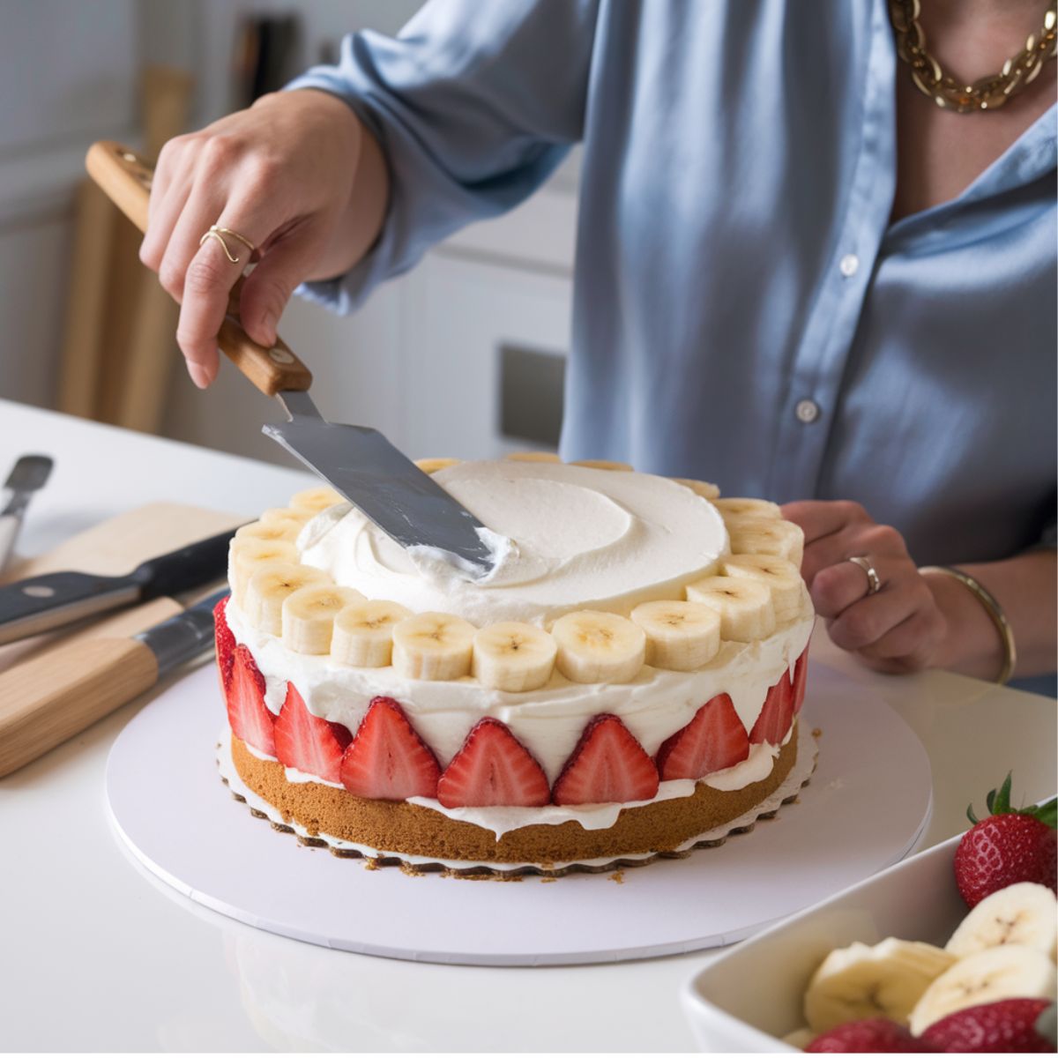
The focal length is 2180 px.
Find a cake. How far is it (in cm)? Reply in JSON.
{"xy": [517, 671], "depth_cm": 76.4}
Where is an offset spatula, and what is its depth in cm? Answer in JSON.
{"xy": [306, 427], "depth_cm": 87.2}
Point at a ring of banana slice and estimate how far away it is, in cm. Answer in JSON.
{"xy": [520, 646], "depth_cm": 77.5}
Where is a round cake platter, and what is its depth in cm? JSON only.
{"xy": [518, 912], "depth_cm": 76.4}
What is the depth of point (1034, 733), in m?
0.91
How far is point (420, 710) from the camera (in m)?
0.78
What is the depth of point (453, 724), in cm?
77.6
